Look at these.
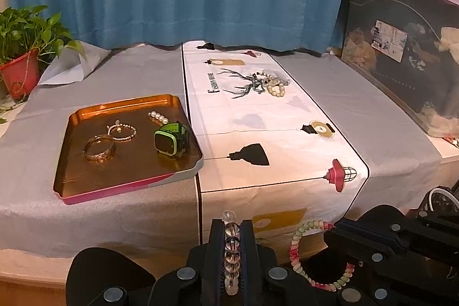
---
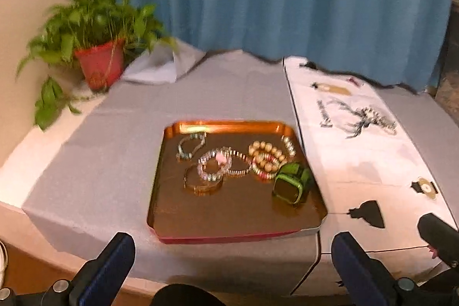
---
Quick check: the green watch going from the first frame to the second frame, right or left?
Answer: right
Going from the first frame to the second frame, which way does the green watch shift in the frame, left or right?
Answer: right
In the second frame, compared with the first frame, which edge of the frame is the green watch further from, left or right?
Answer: left
